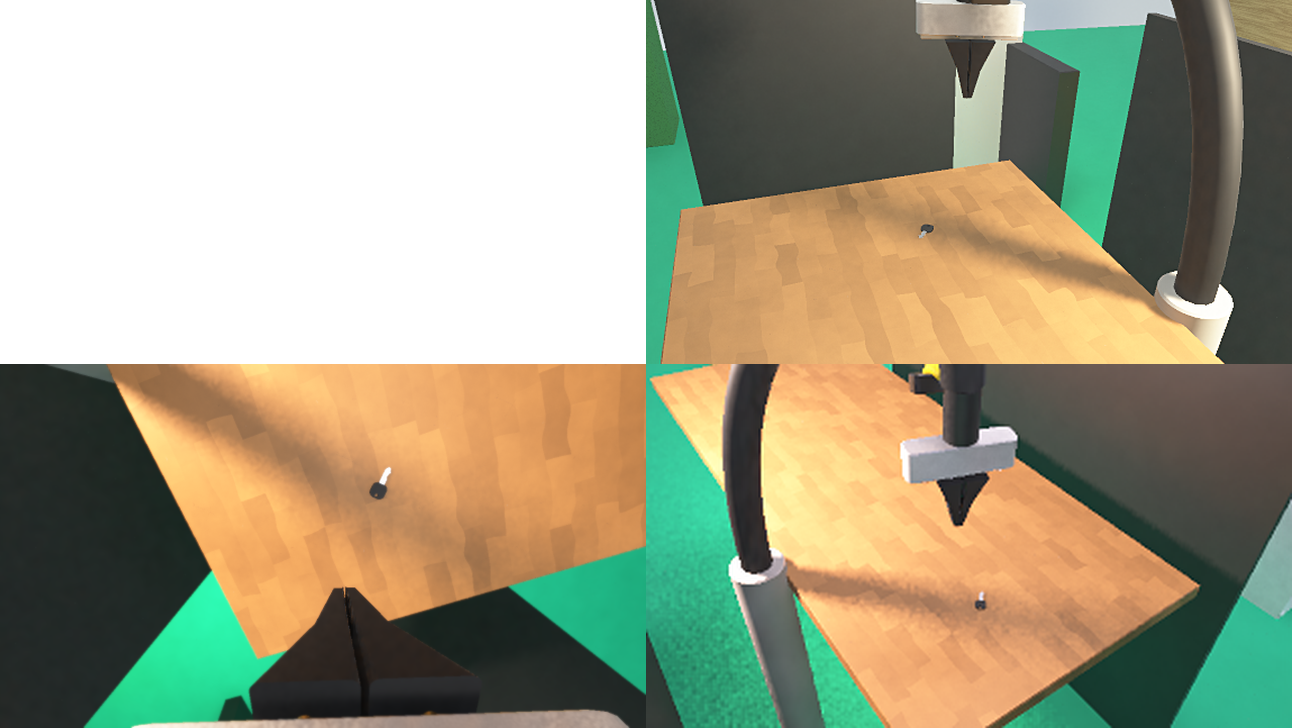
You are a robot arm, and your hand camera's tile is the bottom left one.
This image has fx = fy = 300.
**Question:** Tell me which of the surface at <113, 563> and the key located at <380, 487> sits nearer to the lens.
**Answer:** key located at <380, 487>

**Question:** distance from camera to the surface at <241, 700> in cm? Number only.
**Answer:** 146.3

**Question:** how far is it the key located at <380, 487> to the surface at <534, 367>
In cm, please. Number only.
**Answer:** 19.4

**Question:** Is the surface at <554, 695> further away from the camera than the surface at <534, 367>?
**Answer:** Yes.

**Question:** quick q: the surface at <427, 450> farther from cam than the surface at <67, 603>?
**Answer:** No.

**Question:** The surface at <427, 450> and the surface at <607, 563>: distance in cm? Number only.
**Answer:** 144.9

